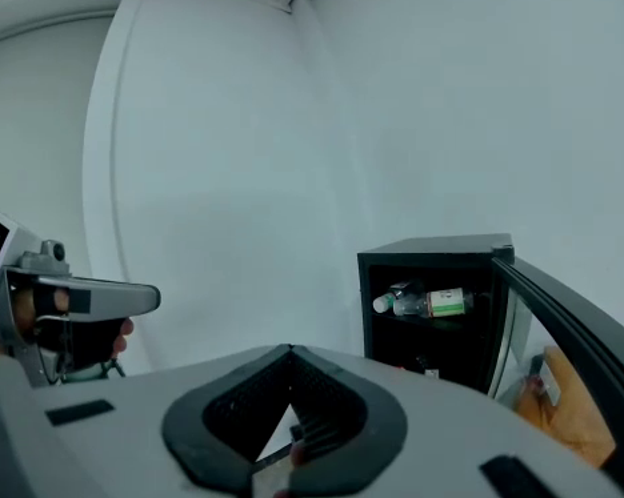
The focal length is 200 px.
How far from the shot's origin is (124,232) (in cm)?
46.6

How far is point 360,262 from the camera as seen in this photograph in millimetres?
576

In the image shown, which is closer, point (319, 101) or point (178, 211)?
point (178, 211)

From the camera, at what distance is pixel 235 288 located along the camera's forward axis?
27.24 inches

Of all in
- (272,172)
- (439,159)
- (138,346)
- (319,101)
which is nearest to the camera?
(138,346)

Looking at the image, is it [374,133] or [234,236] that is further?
[374,133]

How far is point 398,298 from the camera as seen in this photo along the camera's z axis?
21.23 inches

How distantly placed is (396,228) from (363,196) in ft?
0.683

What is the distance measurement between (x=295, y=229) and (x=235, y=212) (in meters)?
0.269

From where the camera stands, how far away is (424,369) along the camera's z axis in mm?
496

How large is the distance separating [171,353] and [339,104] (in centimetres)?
127.8

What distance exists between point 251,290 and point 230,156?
522mm

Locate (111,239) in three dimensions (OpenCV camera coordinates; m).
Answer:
(-0.599, -0.032, 0.439)

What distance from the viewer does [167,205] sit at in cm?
55.2

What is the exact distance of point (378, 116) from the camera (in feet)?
2.529

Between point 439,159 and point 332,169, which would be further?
point 332,169

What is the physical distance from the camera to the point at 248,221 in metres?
0.731

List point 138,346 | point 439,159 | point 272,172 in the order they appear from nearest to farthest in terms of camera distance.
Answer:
point 138,346 < point 439,159 < point 272,172

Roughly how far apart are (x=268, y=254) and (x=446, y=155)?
0.763 meters

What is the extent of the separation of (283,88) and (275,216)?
0.670 meters

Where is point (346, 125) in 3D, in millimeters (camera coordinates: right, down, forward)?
(169, -585, 870)

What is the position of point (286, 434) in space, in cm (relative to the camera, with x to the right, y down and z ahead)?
(-10.9, 90.6, 76.4)

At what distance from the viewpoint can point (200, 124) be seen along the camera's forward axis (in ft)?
2.008
